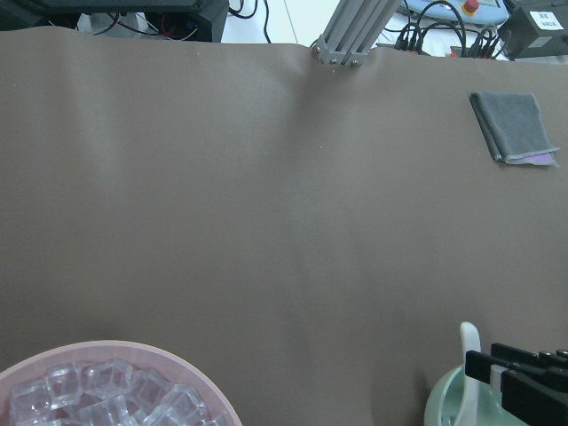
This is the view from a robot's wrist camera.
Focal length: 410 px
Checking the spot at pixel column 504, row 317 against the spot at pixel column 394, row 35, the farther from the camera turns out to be the spot at pixel column 394, row 35.
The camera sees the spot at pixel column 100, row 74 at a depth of 449 mm.
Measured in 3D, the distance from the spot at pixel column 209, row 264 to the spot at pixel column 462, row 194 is 356 mm.
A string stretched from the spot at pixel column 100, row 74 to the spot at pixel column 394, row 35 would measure 551 mm.
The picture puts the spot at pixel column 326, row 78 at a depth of 555 mm.
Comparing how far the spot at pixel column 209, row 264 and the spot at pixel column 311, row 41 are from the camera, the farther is the spot at pixel column 311, row 41.
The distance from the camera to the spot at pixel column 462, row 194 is 556 mm.
